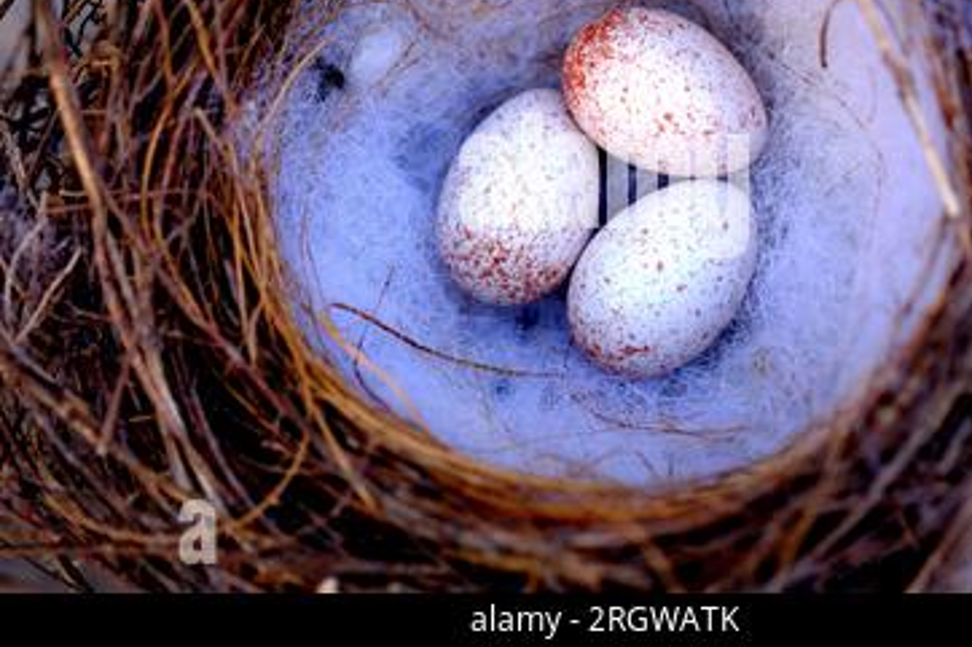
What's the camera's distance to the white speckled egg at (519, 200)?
16.7 cm

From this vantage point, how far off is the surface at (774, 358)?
16.8 cm

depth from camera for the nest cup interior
17.7 cm

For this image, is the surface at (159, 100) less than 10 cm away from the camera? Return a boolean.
false

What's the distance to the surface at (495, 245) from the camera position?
16.8 cm

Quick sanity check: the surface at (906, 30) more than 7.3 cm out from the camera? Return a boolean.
true

